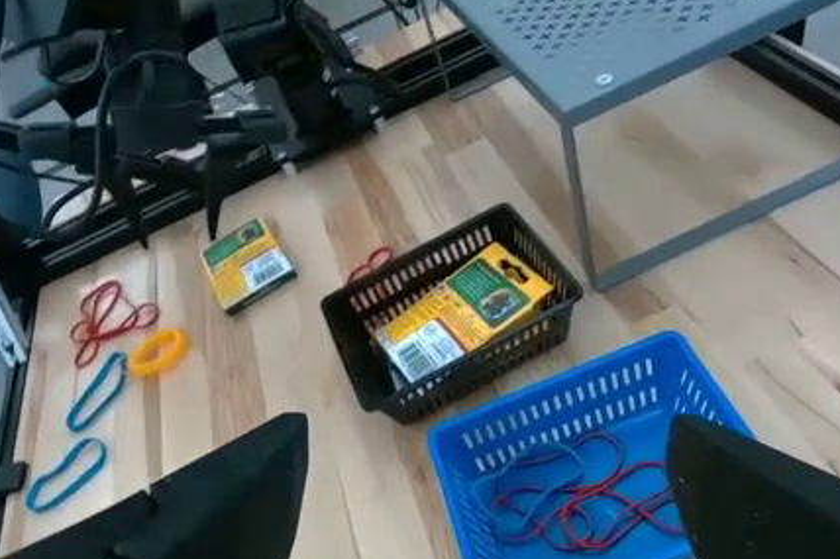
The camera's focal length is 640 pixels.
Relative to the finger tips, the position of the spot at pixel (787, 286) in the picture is higher.
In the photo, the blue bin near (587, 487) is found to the right of the gripper.
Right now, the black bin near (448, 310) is 33.7cm from the gripper tips.
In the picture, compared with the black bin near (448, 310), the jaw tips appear lower.
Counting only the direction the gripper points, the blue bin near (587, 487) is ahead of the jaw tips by 21.7cm.
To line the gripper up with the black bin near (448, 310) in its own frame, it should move 0.3cm right and 8.8cm down.
